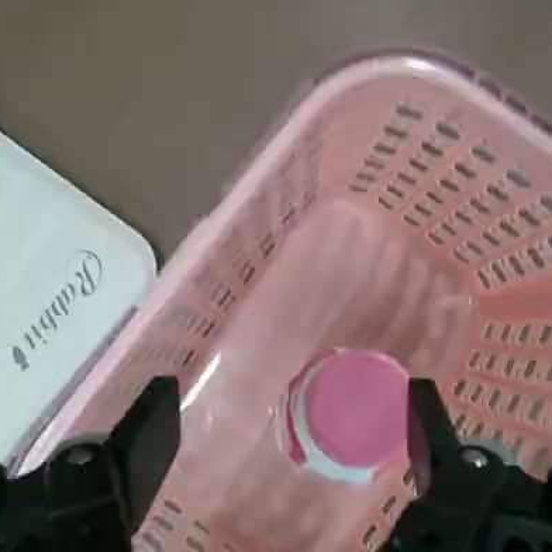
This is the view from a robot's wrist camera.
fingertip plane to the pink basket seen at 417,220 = 23.1 centimeters
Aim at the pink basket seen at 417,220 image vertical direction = up
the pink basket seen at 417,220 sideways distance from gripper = right 6.9 centimeters
